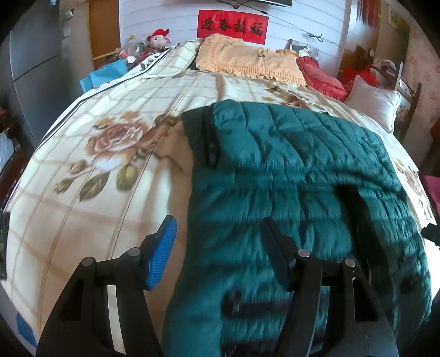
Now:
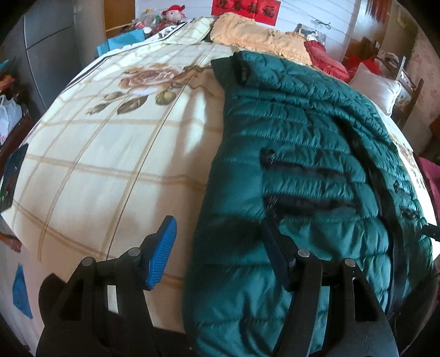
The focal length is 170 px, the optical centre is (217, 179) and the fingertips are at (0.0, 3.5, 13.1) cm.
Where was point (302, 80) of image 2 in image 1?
[296, 147]
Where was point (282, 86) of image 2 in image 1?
[266, 168]
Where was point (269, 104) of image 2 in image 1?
[248, 195]
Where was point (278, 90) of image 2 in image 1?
[262, 172]
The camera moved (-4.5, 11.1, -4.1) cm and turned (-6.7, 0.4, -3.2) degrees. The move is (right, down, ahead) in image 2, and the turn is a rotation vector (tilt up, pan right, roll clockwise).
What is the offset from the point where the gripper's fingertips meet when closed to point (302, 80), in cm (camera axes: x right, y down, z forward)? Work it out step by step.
In image 1: (296, 147)
Lens distortion: too large to triangulate
Estimated depth ≈ 22.3 cm
Right of the camera ≈ 14.2 cm
Down from the camera ≈ -16.6 cm
From the fingertips = (right, down, depth) - fingertips = (14.2, -16.6, 22.3) - (0.0, 3.5, 13.1) = (14.2, -20.1, 9.2) cm
Between the fingers? no
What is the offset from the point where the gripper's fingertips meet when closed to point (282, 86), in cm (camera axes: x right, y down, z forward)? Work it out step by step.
In image 1: (266, 168)
Lens distortion: too large to triangulate
Estimated depth ≈ 21.5 cm
Right of the camera ≈ 9.7 cm
Down from the camera ≈ -14.1 cm
From the fingertips = (right, down, depth) - fingertips = (9.7, -14.1, 21.5) - (0.0, 3.5, 13.1) = (9.7, -17.6, 8.4) cm
Between the fingers? no
